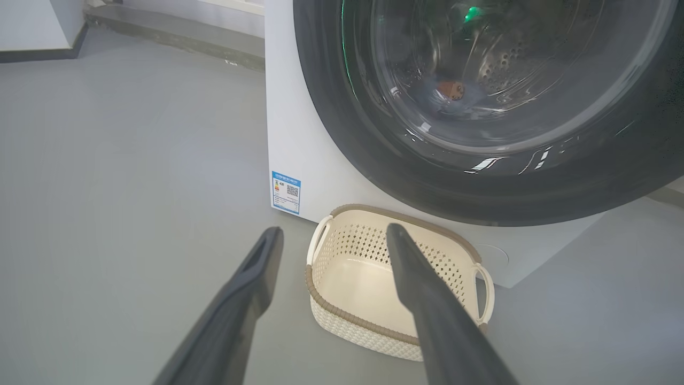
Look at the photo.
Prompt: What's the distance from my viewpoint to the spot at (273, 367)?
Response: 15.9 inches.

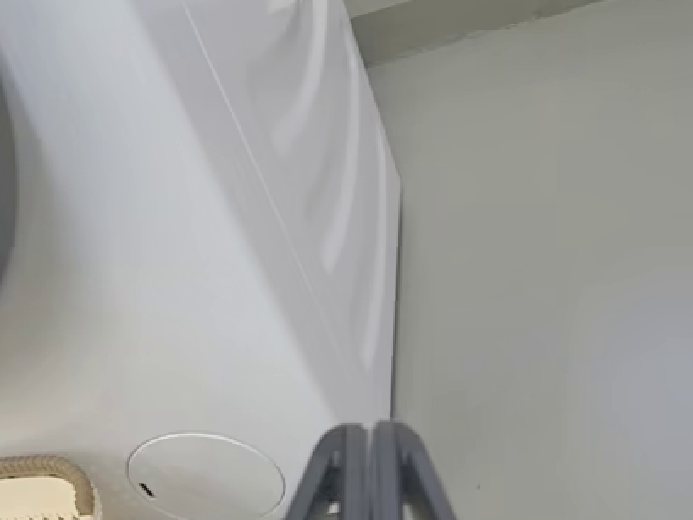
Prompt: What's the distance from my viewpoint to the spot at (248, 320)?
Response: 17.6 inches.

